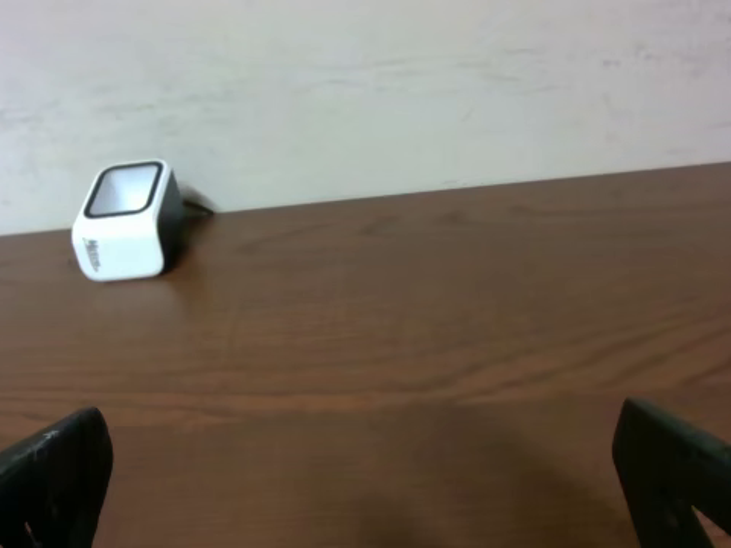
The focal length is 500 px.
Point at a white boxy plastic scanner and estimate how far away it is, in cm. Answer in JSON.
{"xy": [127, 229], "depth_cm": 46.7}
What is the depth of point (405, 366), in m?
0.34
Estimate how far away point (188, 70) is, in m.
0.53
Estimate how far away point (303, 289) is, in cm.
44.1
